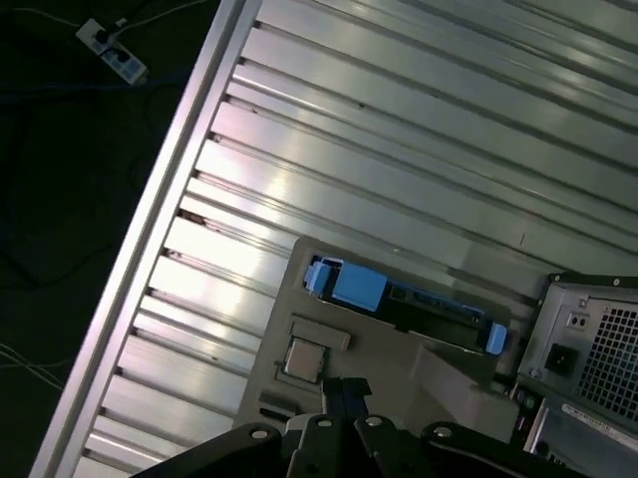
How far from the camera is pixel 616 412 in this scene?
0.884 feet

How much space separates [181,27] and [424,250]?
1.209m

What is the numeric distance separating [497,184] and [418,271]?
0.385ft

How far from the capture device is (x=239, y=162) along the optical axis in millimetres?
381

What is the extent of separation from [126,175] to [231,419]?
103.6cm

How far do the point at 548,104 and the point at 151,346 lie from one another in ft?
1.495

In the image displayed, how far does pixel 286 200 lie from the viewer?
381mm

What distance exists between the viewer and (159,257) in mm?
375

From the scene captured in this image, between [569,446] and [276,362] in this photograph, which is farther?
[276,362]

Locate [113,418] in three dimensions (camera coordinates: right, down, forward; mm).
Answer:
(-192, 165, 369)

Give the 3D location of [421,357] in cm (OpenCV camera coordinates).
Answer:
(9.7, 10.5, 36.5)

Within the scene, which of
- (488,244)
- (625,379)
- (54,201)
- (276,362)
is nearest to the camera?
(625,379)

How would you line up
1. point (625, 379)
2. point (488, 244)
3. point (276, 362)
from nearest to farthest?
point (625, 379) < point (276, 362) < point (488, 244)

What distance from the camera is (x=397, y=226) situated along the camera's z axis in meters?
0.383

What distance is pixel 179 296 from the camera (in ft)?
1.229

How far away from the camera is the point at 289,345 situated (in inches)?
14.25

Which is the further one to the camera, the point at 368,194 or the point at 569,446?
the point at 368,194

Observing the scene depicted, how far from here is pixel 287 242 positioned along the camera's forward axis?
1.242ft

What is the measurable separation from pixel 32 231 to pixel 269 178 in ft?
3.731

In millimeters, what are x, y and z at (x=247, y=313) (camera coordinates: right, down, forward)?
(-65, 66, 375)

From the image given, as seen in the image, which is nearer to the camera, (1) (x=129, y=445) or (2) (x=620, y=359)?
(2) (x=620, y=359)

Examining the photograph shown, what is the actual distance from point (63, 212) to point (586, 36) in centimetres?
130.9

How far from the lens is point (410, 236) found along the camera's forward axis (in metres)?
0.383
